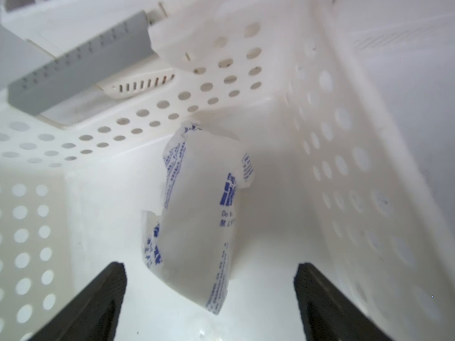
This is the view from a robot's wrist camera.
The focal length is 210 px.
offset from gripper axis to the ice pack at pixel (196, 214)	6 mm left, then 13 mm up.
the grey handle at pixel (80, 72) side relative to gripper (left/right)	Left.
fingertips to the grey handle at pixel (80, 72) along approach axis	45 mm.
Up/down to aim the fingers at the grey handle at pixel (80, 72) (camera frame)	Up.
